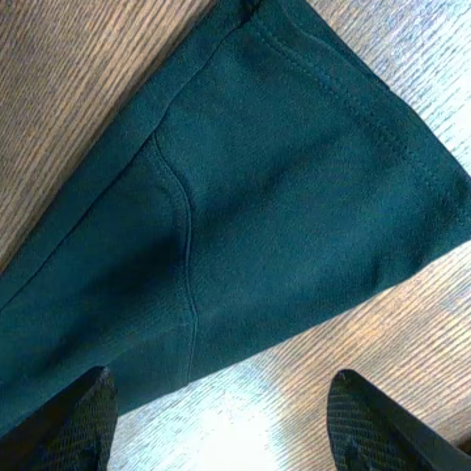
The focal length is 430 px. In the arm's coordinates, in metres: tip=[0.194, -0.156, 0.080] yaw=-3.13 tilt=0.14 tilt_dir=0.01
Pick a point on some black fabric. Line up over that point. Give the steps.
Black fabric: pixel (267, 194)
Where the gripper would land: (253, 228)
Offset right in the picture ≈ 0.005 m
Offset up in the picture ≈ 0.015 m
Picture right, in the arm's axes = (cos(yaw), sin(yaw)) = (cos(-3.13), sin(-3.13)) = (-1.000, -0.012)
Picture up, in the arm's axes = (-sin(yaw), cos(yaw)) = (0.012, -1.000)
Move = offset right · picture right + offset up · picture up = 0.005 · (-1.000, -0.012) + 0.015 · (0.012, -1.000) = (-0.005, -0.015) m
Goal = tip + move = (0.194, -0.156) + (-0.005, -0.015) = (0.189, -0.171) m
Distance to move = √((-0.005)² + (-0.015)²) = 0.016 m
Lined up before moving (within 0.02 m)? 0.016 < 0.02, so yes
